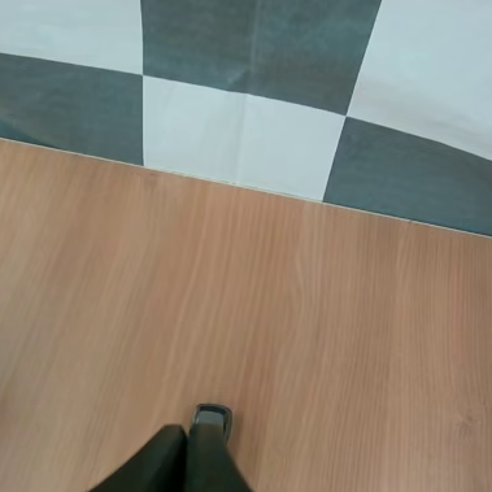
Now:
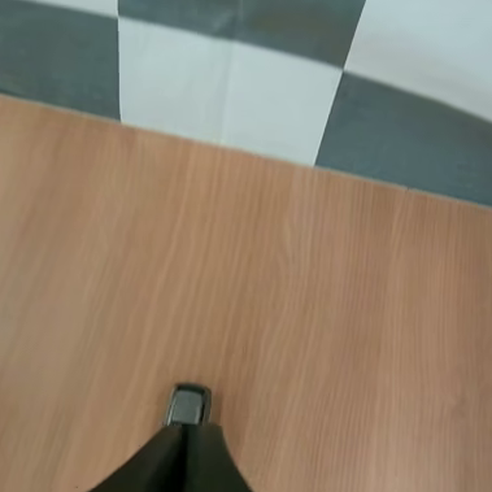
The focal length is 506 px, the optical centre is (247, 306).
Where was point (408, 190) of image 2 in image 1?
[410, 222]
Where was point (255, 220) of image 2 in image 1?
[268, 252]
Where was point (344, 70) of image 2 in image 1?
[347, 117]
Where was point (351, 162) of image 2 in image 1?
[356, 198]
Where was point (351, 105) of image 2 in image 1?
[354, 147]
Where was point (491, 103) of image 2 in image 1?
[482, 142]
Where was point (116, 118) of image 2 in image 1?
[139, 164]
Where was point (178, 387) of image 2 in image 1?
[201, 408]
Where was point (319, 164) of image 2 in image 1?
[327, 200]
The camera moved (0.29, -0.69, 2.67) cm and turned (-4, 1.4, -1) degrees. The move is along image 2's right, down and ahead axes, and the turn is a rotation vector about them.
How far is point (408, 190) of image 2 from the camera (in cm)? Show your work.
Same point in image 1: (410, 222)
Lens distortion: small
Corrected for the turn = (410, 222) rotated by (4, -1.4, 1) degrees = (400, 189)
Parallax in x = 400 - 408 = -8 px, too small to triangulate
Estimated depth ≈ 40.5 cm
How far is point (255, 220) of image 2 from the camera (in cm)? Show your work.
Same point in image 1: (268, 252)
Lens distortion: small
Corrected for the turn = (268, 252) rotated by (4, -1.4, 1) degrees = (257, 216)
Parallax in y = 216 - 220 = -4 px, too small to triangulate
Estimated depth ≈ 37.9 cm
